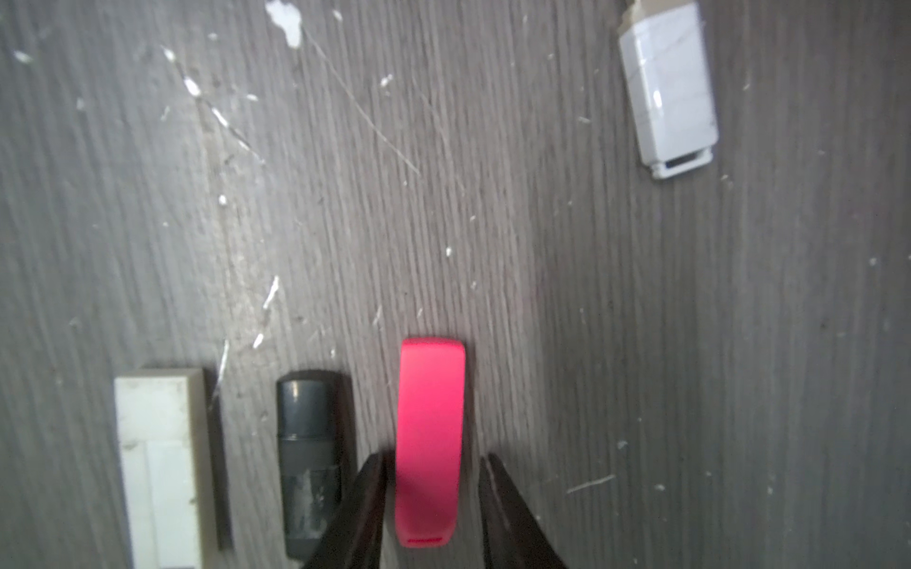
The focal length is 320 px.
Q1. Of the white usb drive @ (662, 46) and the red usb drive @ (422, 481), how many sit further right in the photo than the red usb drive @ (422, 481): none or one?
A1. One

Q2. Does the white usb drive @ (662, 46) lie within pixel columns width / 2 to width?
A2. Yes

